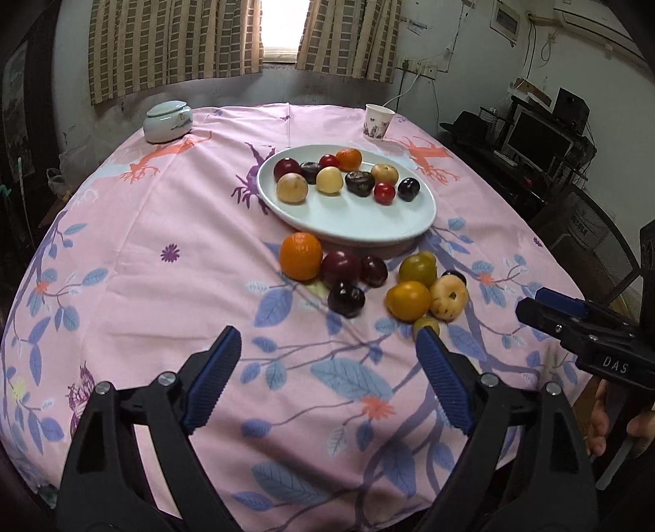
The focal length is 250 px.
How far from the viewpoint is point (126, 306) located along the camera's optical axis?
7.56 inches

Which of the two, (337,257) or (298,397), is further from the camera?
(337,257)

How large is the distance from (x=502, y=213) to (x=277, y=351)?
0.461 meters

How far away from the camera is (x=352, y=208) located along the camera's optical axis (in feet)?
1.111

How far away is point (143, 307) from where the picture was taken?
0.196 meters

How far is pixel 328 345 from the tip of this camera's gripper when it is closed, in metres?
0.083

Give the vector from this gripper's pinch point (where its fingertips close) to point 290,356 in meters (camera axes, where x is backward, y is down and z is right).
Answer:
(-0.063, 0.044, -0.030)

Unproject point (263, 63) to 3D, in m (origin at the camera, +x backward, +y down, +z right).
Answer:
(-0.883, -0.918, -0.297)

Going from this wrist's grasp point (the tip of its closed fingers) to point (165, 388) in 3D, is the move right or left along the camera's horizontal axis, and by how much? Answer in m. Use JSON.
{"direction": "left", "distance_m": 0.054}

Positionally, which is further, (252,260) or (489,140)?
(489,140)

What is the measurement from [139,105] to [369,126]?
117.6 centimetres

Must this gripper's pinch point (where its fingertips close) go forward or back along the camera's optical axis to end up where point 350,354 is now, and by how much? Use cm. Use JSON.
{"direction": "forward", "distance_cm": 7.0}

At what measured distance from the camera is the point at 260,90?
983 mm

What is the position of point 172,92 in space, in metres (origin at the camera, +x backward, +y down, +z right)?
(-0.848, -0.814, -0.757)

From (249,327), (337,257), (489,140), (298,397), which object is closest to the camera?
(298,397)

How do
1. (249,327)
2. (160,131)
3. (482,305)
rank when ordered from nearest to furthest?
(249,327) < (482,305) < (160,131)

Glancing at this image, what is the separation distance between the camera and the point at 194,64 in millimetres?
701

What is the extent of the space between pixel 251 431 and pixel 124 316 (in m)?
0.167

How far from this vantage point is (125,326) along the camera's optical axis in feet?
0.581

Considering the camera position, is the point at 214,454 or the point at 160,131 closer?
the point at 214,454

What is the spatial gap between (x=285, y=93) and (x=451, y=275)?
1.189 m

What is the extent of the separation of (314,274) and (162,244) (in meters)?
0.191

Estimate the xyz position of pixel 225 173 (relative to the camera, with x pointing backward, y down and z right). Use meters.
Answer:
(-0.358, -0.135, -0.160)

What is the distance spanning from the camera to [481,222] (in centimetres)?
35.9

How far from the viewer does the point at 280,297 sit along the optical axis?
23.3 cm

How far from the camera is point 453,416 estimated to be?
6.9 cm

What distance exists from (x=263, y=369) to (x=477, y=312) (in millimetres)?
235
